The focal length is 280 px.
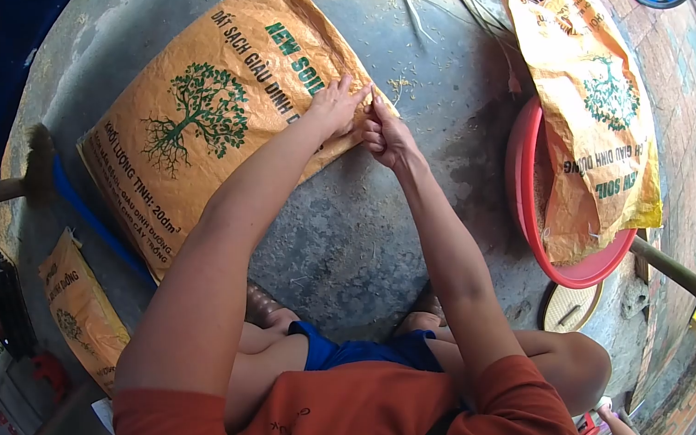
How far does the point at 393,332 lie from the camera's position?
22.92 inches

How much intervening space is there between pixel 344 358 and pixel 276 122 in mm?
390

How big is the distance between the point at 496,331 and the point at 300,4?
0.580 meters

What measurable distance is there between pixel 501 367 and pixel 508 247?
1.360 ft

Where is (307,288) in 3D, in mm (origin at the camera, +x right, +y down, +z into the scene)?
(-81, 140, 547)

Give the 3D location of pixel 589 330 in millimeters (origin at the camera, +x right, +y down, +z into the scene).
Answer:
(850, 385, 660)

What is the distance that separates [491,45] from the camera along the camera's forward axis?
0.465 meters

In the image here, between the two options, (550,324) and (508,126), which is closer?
(508,126)

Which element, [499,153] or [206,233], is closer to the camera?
[206,233]

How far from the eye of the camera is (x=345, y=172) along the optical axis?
503 mm

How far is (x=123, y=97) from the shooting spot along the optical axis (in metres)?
0.377

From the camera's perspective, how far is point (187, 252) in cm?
17.7

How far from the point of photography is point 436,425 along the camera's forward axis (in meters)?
0.210

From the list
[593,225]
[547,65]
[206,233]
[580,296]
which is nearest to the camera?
[206,233]

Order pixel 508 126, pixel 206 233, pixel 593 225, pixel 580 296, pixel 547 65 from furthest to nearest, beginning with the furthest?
pixel 580 296 > pixel 508 126 > pixel 593 225 > pixel 547 65 > pixel 206 233

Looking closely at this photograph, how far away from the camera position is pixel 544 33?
1.095ft

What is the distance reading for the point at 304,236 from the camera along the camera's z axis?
522 millimetres

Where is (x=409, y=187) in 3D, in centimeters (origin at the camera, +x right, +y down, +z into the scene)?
(8.8, -4.4, 40.2)

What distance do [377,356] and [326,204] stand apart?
0.908 feet

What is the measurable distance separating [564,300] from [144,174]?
1039mm

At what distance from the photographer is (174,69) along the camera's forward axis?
1.269 feet

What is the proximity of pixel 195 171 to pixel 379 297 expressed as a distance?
426 mm
